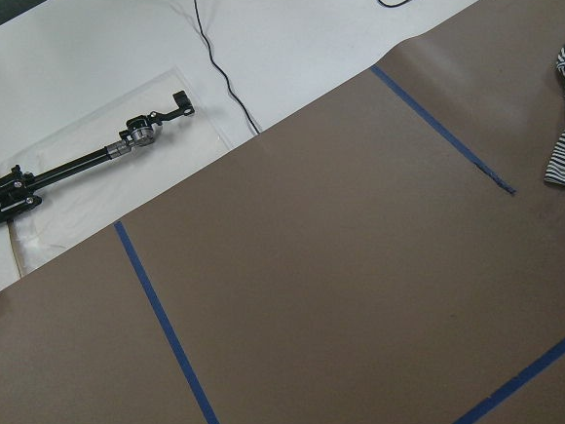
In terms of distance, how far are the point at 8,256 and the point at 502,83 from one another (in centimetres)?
75.2

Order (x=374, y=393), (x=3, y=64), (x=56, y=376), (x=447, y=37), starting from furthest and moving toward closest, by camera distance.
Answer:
(x=3, y=64)
(x=447, y=37)
(x=56, y=376)
(x=374, y=393)

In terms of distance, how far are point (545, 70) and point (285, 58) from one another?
405 millimetres

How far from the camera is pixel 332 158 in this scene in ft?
1.869

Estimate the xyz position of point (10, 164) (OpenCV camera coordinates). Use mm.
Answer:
(-472, -83, 779)

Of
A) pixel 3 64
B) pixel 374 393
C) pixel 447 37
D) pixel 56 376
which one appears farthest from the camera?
pixel 3 64

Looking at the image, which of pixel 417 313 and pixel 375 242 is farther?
pixel 375 242

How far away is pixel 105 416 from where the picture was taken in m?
0.471

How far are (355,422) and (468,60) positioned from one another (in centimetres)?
47.3

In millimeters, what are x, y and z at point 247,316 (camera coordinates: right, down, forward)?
(-38, 114, 497)

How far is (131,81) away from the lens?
0.826m

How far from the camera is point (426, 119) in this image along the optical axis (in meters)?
0.574

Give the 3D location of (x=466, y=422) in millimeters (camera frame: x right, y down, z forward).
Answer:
(169, 194, 421)

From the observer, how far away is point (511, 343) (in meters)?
0.445

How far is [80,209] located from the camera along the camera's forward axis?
0.717 meters

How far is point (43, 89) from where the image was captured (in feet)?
2.796

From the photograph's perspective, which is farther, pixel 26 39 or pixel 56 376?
pixel 26 39

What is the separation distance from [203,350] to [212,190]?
7.74 inches

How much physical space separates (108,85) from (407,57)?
53.6 centimetres

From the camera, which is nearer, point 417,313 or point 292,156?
point 417,313

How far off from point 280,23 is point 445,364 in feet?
2.154

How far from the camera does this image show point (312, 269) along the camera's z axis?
1.671 feet

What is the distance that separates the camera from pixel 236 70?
0.802 m
